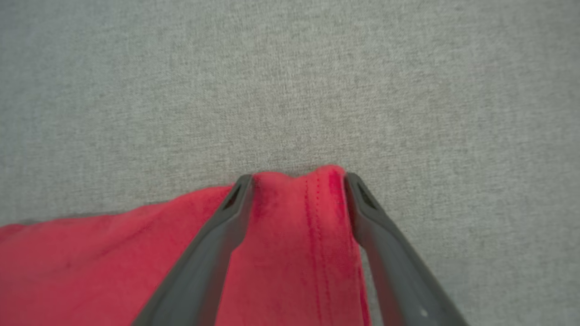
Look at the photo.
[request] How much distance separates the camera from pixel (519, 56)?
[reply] approximately 4.2 in
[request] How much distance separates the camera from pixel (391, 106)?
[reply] approximately 4.2 in
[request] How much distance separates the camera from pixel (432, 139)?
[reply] approximately 4.1 in
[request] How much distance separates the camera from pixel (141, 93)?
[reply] approximately 4.5 in
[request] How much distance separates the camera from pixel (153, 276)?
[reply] approximately 4.1 in
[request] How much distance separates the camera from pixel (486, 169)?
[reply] approximately 4.0 in
